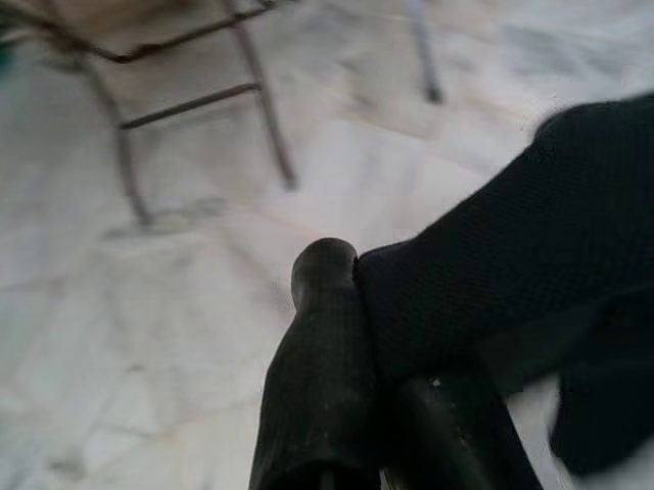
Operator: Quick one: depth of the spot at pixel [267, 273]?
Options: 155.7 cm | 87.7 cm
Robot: 87.7 cm
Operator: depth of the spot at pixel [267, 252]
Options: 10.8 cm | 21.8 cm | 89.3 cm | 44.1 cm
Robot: 89.3 cm
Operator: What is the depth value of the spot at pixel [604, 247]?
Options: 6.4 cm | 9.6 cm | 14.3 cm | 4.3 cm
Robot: 6.4 cm
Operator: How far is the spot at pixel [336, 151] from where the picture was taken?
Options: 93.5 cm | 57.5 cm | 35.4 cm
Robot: 93.5 cm
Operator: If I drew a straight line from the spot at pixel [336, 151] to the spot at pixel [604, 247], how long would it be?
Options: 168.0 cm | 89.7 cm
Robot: 89.7 cm
